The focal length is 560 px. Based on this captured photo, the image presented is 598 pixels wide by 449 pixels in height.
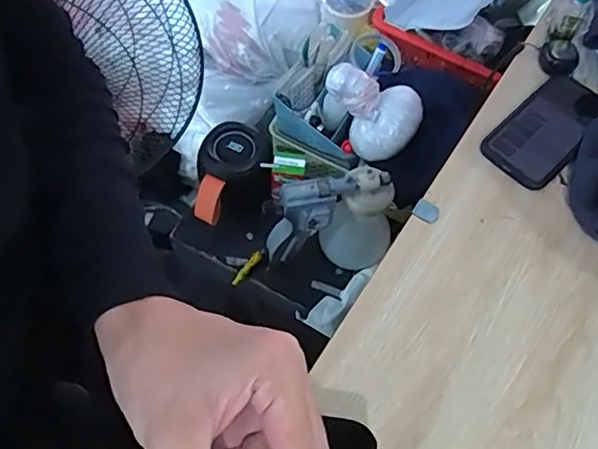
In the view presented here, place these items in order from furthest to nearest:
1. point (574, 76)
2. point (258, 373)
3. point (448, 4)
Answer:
point (448, 4) → point (574, 76) → point (258, 373)

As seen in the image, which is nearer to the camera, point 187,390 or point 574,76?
point 187,390

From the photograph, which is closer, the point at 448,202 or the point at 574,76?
the point at 448,202

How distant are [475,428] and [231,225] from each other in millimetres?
571

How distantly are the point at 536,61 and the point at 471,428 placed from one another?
0.42m

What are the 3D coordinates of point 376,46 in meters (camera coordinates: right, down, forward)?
(0.139, -0.315, 0.981)

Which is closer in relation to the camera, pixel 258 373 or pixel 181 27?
pixel 258 373

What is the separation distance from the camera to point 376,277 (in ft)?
1.67

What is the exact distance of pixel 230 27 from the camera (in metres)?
1.32

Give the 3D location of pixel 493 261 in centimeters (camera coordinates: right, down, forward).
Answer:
(18.3, 3.4, 51.7)

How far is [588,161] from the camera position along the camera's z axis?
54.6 cm

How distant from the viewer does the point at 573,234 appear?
535mm

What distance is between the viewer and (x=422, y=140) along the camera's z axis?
809 mm

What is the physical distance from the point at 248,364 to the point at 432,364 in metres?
0.25

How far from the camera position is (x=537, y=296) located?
1.631ft

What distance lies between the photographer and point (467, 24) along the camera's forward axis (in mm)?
893

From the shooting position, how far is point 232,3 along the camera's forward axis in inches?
52.60

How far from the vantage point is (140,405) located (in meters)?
0.27

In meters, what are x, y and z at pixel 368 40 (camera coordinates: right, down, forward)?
(0.126, -0.331, 1.000)

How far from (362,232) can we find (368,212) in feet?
0.11

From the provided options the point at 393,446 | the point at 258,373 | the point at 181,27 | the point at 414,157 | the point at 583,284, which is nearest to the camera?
the point at 258,373

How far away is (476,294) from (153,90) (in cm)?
47.4

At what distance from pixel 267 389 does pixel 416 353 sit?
242mm
